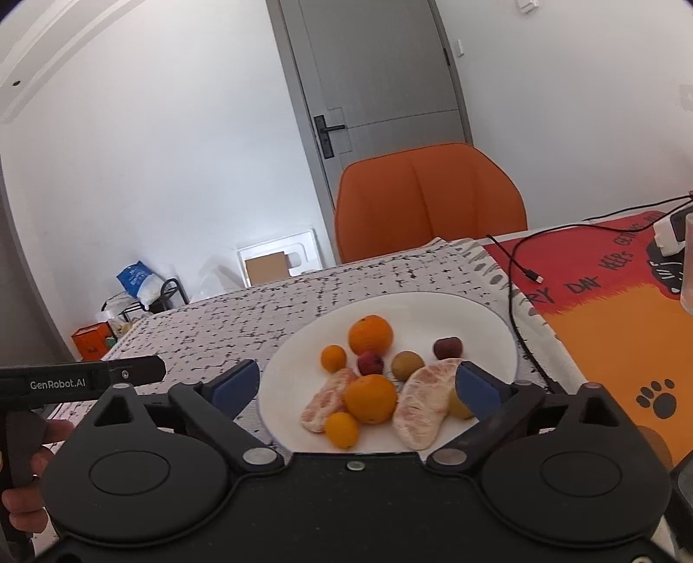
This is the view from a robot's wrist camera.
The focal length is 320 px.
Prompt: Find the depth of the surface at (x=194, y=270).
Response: approx. 6.0 ft

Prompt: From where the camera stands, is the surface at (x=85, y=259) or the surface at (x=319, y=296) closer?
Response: the surface at (x=319, y=296)

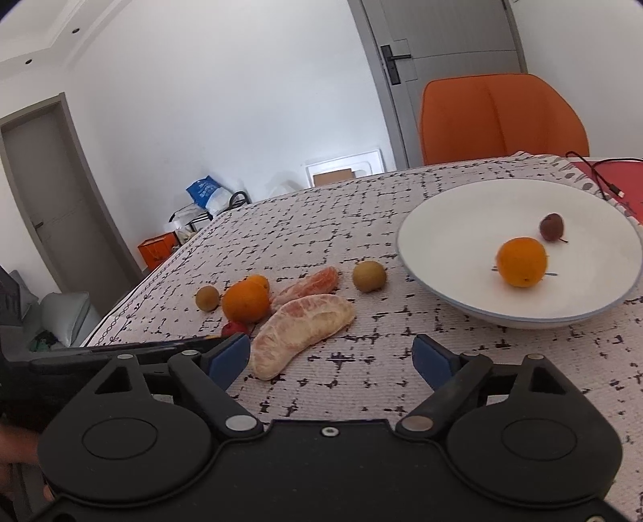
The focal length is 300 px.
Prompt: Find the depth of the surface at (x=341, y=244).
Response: approx. 1.1 ft

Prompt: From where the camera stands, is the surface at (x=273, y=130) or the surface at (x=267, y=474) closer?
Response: the surface at (x=267, y=474)

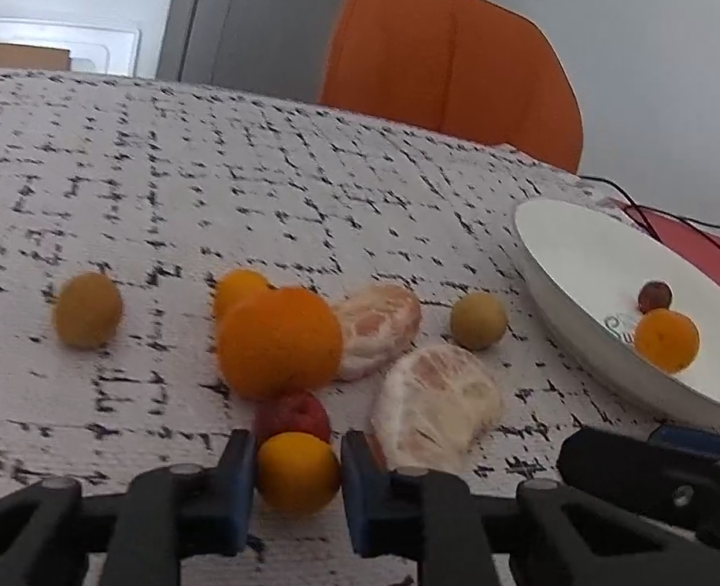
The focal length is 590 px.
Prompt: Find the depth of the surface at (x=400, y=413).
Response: approx. 0.6 ft

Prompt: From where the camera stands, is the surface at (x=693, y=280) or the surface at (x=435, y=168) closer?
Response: the surface at (x=693, y=280)

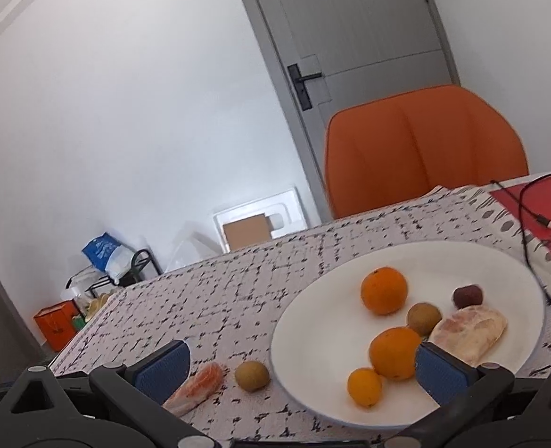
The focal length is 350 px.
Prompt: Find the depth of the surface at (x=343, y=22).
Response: approx. 4.8 ft

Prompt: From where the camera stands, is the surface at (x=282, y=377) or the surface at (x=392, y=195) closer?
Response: the surface at (x=282, y=377)

